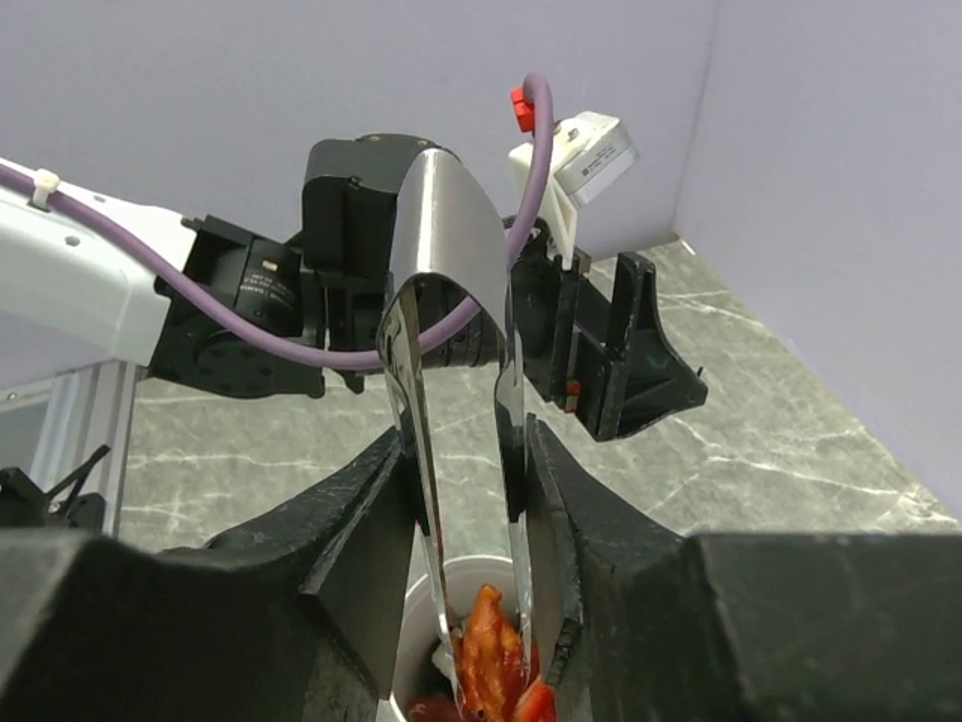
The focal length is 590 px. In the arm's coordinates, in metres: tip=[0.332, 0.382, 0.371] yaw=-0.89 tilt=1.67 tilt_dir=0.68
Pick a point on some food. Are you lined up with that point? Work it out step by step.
Food: pixel (502, 698)
Spot straight below the gripper: (471, 430)
Gap right in the image ≈ -0.002 m
Gap up in the image ≈ 0.007 m, after correcting for the viewing angle (in raw pixels, the point is below the landing spot)
Image right, in the arm's axes = (cos(yaw), sin(yaw)) = (cos(-0.89), sin(-0.89)) = (0.629, -0.777)
Image up, in the arm's axes = (-sin(yaw), cos(yaw)) = (0.777, 0.629)
Move = gap right · image right + gap up · image up = -0.002 · (0.629, -0.777) + 0.007 · (0.777, 0.629) = (0.004, 0.006) m
New position = tip + move = (0.332, 0.382) + (0.004, 0.006) = (0.336, 0.388) m
Distance to move = √(0.004² + 0.006²) = 0.007 m
Lined up (within 0.02 m)? 0.007 < 0.02, so yes
